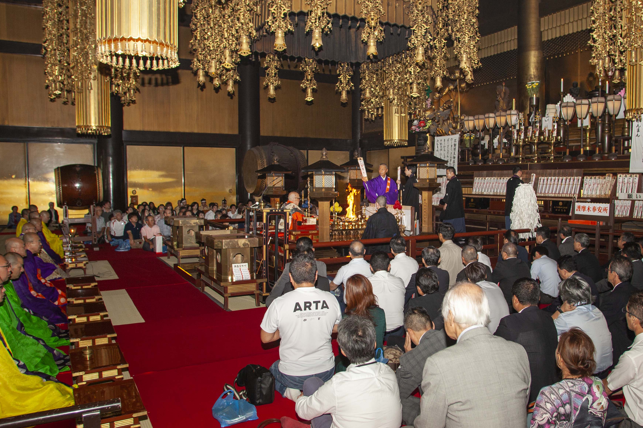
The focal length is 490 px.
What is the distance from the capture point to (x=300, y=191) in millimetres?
15027

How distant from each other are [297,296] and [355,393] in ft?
3.23

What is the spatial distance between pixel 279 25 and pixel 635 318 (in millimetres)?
4801

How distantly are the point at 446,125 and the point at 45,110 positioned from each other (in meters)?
11.5

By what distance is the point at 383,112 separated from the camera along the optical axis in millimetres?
8906

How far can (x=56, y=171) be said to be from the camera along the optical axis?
556 inches

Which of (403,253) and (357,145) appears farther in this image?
(357,145)

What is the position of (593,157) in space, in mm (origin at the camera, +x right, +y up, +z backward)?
(5417, 1125, -9114)

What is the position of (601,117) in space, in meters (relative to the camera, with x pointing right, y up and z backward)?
(5.67, 1.97, -9.26)

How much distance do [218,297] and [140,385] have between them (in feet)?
9.78

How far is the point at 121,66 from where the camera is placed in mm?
3717

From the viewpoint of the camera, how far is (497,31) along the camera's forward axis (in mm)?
13402

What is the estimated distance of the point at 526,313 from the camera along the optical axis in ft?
9.33

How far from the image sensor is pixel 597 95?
9100 millimetres

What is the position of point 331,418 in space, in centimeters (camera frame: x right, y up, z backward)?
(6, -112, -264)

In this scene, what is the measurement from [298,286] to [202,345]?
7.05 feet

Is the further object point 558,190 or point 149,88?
point 149,88

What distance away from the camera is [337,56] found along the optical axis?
7.81m

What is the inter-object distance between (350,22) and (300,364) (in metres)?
5.20

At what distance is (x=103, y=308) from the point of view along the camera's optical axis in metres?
4.72

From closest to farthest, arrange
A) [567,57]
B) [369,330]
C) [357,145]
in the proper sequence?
[369,330] → [567,57] → [357,145]

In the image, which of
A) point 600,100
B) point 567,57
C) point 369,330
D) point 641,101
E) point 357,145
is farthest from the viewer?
point 357,145
